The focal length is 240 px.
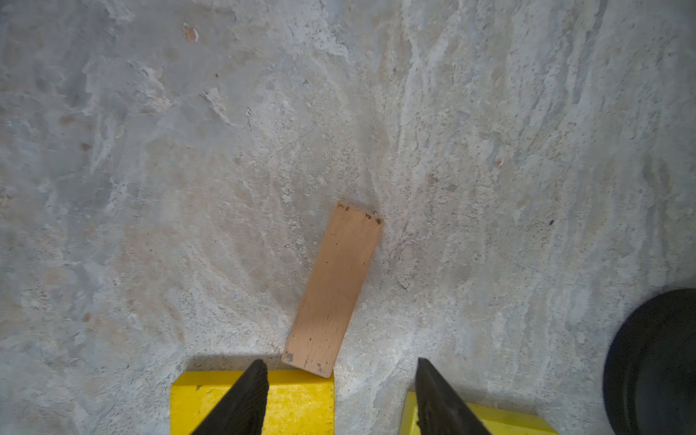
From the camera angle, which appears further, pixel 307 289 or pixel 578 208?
pixel 578 208

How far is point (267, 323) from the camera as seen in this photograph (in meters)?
0.15

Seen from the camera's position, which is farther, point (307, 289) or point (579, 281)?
point (579, 281)

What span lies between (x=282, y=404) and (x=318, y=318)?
0.05m

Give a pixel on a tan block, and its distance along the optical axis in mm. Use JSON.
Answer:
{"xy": [332, 290], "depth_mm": 139}

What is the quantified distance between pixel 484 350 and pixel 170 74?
25.2 cm

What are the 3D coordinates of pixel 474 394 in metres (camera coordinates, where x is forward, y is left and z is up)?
(0.157, -0.089, -0.098)

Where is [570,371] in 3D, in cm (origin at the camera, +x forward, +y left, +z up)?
(16.0, -15.3, -8.6)

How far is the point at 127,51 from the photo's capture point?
145mm

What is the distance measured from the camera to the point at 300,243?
151 millimetres

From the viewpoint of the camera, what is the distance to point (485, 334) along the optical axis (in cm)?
15.7

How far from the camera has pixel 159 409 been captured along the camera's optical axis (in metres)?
0.15

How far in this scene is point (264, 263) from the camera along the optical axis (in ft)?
0.49

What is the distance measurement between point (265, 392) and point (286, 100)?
143 millimetres

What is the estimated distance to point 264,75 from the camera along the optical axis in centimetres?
14.8

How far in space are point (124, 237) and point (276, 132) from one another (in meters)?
0.11

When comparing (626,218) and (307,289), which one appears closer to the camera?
(307,289)

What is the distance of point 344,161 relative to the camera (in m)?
0.15
